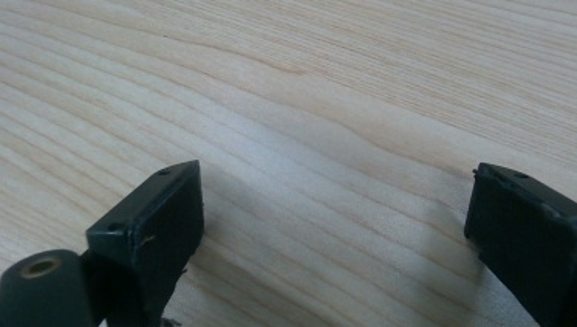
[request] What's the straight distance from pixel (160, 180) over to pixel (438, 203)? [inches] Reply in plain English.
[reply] Close to 3.3 in.
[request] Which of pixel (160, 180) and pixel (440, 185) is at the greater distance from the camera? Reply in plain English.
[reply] Pixel (440, 185) is farther.
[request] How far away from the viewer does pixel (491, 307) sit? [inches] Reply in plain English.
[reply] Roughly 3.6 in from the viewpoint.
